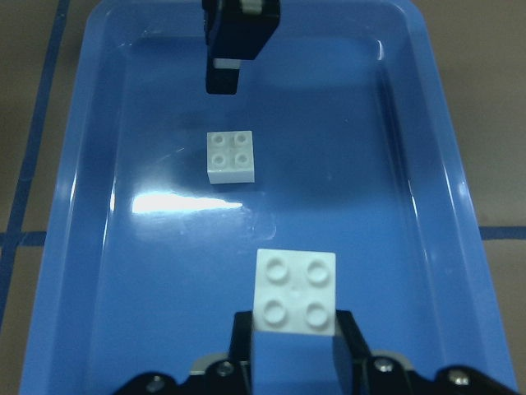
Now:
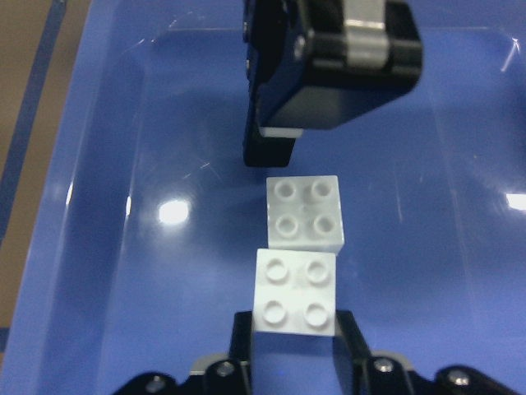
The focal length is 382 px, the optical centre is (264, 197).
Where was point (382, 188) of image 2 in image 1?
[284, 141]
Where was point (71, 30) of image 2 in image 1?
[70, 38]
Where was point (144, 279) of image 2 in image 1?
[130, 199]
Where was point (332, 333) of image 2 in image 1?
moved
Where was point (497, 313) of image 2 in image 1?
[350, 212]
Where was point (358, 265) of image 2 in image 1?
[267, 187]
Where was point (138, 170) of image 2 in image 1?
[124, 133]
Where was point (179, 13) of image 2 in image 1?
[148, 26]
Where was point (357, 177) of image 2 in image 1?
[269, 134]
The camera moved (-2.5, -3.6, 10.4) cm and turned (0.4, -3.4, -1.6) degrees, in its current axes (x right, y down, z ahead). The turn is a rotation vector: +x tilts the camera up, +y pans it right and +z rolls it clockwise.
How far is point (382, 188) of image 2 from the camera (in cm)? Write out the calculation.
In image 1: (284, 141)
Lens distortion: small
Corrected for the turn = (284, 141) rotated by (-0.4, 3.4, 1.6) degrees = (308, 144)
Parallax in x = 308 - 382 = -74 px
Pixels from centre = 308 - 264 = 44 px
Depth = (focal length × move right - pixels from centre × move ahead) / parallax = (382 × (-2.5) - 44 × 10.4) / (-74) = (-955 - 457.6) / (-74) = -1412.6 / (-74) = 19.1 cm
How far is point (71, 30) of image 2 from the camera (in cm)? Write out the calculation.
In image 1: (70, 38)
Lens distortion: small
Corrected for the turn = (70, 38) rotated by (-0.4, 3.4, 1.6) degrees = (102, 41)
Parallax in x = 102 - 71 = 31 px
Pixels from centre = 102 - 264 = -162 px
Depth = (focal length × move right - pixels from centre × move ahead) / parallax = (382 × (-2.5) - (-162) × 10.4) / 31 = (-955 - (-1684.8)) / 31 = 729.8 / 31 = 23.5 cm
